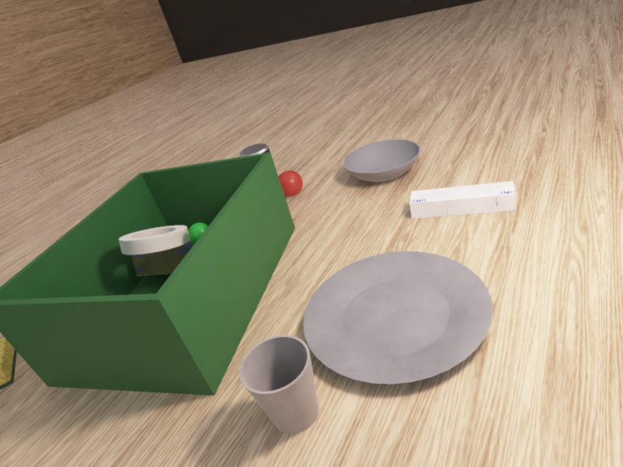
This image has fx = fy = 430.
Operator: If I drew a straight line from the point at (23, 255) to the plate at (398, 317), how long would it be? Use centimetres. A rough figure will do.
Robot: 103
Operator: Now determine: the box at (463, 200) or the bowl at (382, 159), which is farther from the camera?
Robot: bowl
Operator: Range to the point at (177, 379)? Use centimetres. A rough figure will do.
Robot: 57
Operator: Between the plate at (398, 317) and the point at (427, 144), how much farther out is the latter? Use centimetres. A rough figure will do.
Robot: 47
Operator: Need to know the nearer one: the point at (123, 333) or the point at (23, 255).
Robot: point at (123, 333)
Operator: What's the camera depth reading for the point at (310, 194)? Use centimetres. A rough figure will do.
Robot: 100
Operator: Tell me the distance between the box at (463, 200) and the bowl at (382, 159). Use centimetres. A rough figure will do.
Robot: 32
